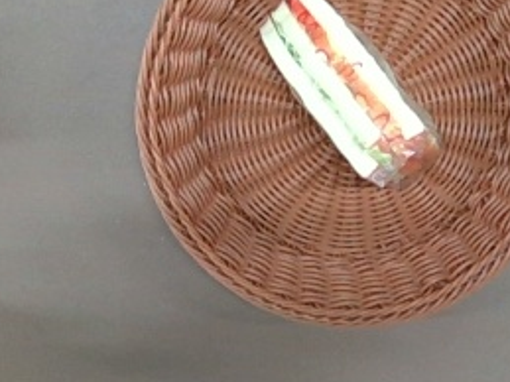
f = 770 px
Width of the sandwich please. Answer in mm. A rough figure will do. Approximately 52 millimetres
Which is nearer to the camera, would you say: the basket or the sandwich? The sandwich
